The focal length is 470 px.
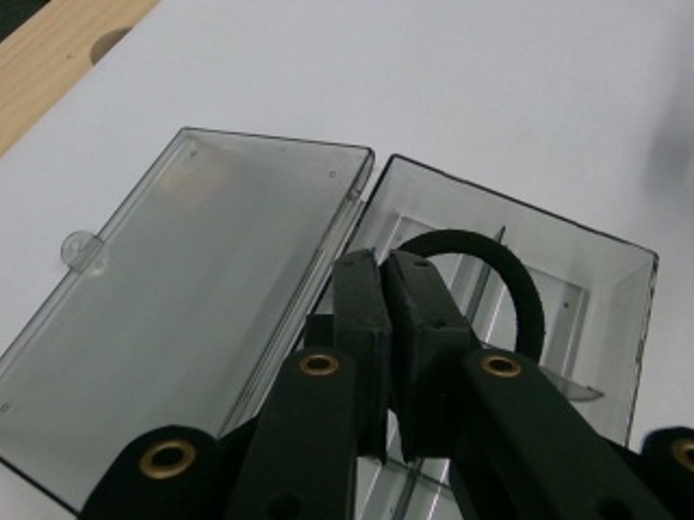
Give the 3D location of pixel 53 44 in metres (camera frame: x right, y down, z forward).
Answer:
(-0.211, -0.155, 0.332)

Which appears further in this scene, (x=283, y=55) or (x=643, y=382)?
(x=283, y=55)

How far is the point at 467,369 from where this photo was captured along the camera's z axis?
7.2cm

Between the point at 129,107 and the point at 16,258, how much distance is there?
11.0 centimetres

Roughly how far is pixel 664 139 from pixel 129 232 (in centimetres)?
31.7

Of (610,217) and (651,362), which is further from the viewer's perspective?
(610,217)

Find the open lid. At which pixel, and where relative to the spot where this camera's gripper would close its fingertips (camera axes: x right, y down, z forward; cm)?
(172, 302), offset (-9.3, 1.3, 11.5)

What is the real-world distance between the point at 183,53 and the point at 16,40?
137mm

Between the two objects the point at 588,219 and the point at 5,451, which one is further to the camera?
the point at 588,219

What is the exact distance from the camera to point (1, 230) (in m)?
0.243

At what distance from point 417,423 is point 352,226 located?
0.133 meters

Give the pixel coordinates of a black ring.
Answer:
(502,284)

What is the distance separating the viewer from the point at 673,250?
0.256m

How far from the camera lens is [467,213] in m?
0.230

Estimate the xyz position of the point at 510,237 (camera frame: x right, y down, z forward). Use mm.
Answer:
(80, -11, 230)

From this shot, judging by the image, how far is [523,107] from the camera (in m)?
0.296

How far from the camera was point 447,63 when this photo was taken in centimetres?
31.0

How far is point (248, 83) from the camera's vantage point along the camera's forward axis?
296 millimetres

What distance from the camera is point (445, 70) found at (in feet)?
1.008
